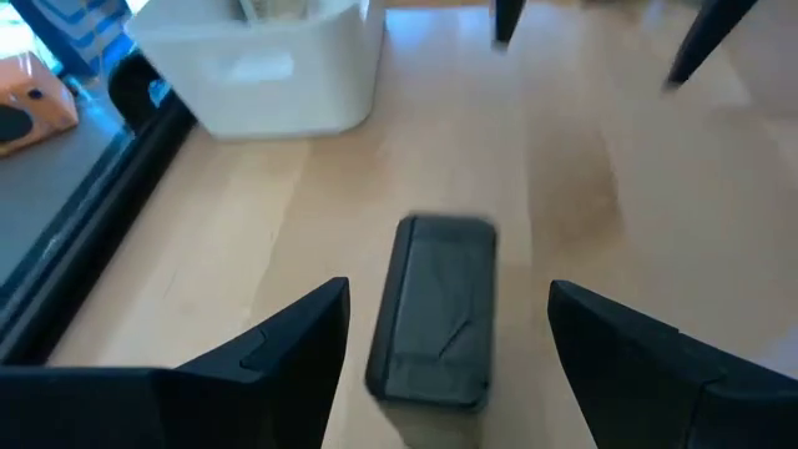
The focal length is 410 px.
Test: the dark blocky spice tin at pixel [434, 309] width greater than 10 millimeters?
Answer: Yes
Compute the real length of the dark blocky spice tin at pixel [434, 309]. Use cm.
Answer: 5.6 centimeters or so.
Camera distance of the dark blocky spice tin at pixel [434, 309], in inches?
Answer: Close to 4.4 inches.
